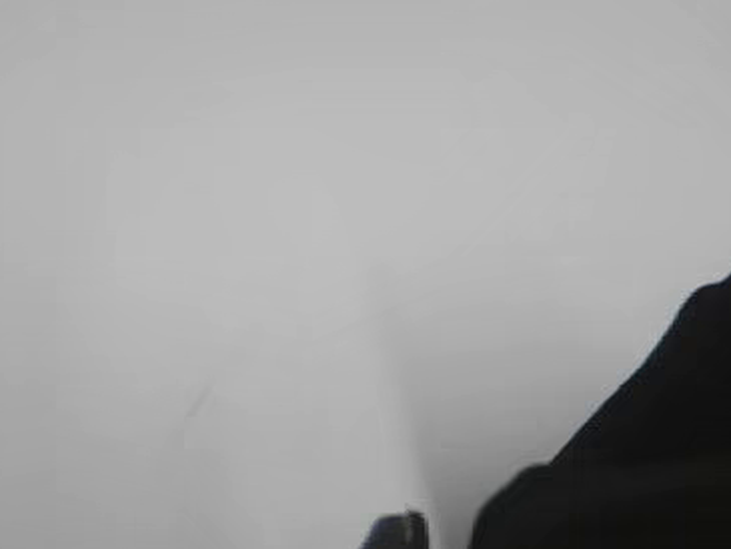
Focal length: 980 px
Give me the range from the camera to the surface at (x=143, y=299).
The camera is 32.5 centimeters from the surface at (x=143, y=299).
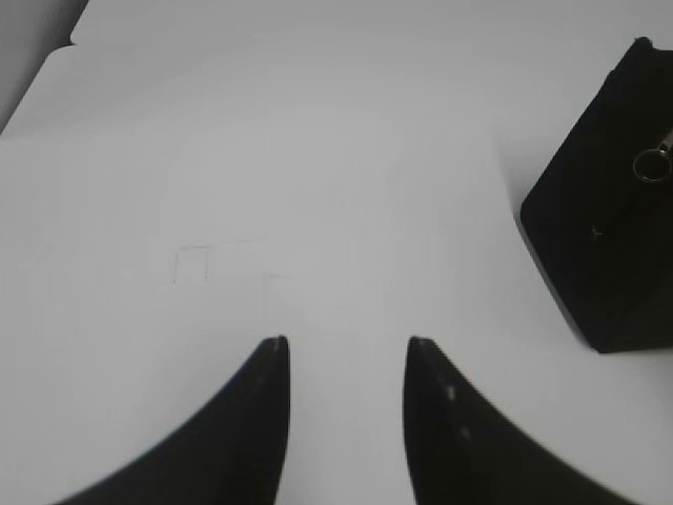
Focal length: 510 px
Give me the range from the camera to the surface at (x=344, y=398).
The camera is 30.6 centimeters from the surface at (x=344, y=398).
